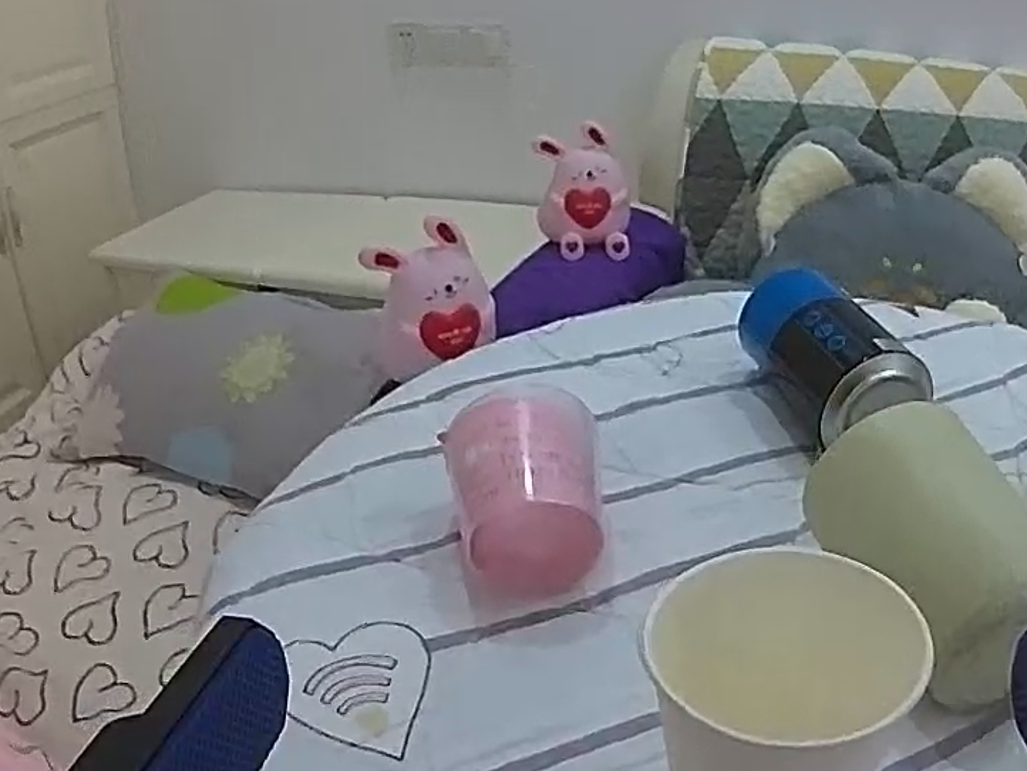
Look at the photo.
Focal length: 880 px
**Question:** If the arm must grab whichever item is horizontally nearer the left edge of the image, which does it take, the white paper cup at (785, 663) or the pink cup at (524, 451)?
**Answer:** the pink cup

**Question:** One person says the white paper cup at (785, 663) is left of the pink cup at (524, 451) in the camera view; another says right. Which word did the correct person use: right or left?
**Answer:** right

